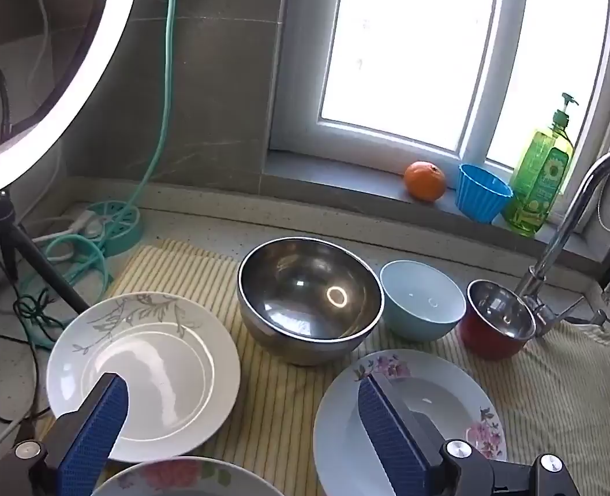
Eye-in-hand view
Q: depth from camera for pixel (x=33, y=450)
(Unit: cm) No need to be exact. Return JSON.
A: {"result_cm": 6}
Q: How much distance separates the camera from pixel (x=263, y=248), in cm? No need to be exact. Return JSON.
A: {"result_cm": 37}
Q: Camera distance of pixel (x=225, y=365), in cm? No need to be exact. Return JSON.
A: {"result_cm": 30}
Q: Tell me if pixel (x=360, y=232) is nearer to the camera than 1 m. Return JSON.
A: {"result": true}
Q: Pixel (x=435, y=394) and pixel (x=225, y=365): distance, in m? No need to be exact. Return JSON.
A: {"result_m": 0.21}
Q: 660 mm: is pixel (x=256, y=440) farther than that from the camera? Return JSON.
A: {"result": false}
